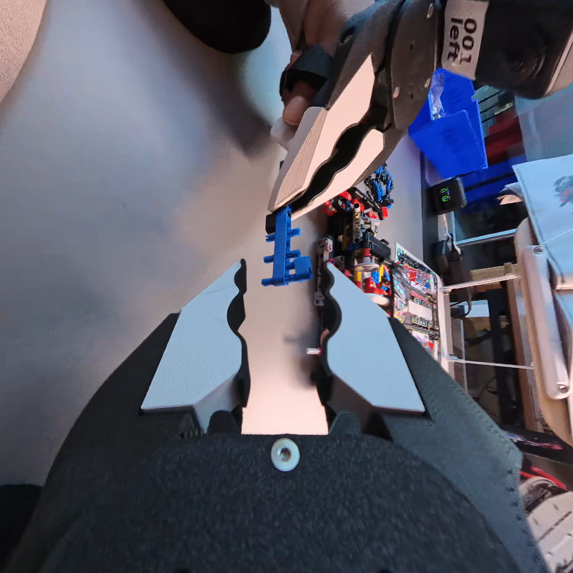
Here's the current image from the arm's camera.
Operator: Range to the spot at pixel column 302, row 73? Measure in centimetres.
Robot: 14.9 centimetres
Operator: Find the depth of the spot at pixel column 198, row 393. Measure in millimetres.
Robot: 65 millimetres
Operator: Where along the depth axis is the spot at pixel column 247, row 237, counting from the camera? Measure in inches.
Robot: 7.9 inches
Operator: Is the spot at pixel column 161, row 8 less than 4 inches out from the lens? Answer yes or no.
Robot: no
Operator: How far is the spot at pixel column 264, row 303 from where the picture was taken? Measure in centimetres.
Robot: 20.4 centimetres
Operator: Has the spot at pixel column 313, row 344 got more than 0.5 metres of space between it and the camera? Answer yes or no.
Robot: no
